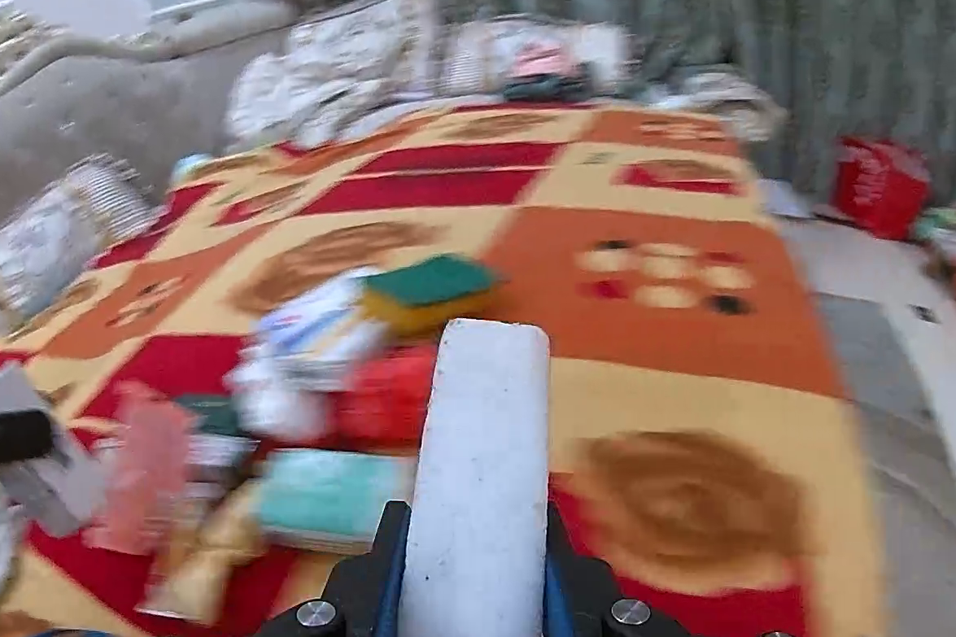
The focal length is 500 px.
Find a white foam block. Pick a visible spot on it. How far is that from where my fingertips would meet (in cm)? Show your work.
Where the fingertips would meet: at (463, 529), depth ~ 12.9 cm
White foam block: at (477, 542), depth ~ 10.0 cm
Forward = object depth - fingertip depth = 10.0 - 12.9 = -2.9 cm
Right of the fingertips ~ 0.2 cm
Down from the fingertips ~ -0.6 cm
Straight-line distance = sqrt(forward**2 + right**2 + down**2) = sqrt((-2.9)**2 + 0.2**2 + (-0.6)**2) = 3.0 cm
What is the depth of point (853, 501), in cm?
22.1
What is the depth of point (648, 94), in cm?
123.2
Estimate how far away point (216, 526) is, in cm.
25.1
